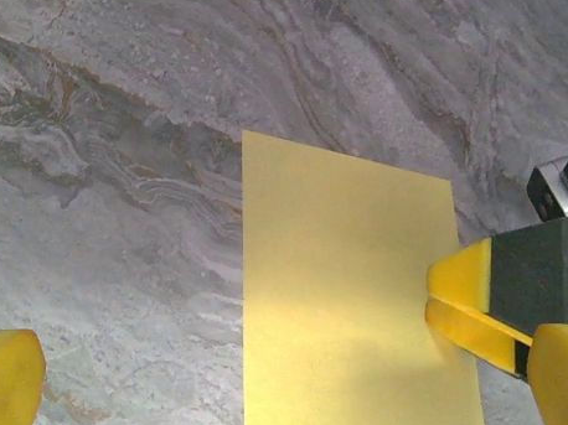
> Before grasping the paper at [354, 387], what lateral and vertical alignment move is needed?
4.2 centimetres to the right, 16.0 centimetres down
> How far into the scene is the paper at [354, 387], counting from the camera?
27.8 centimetres
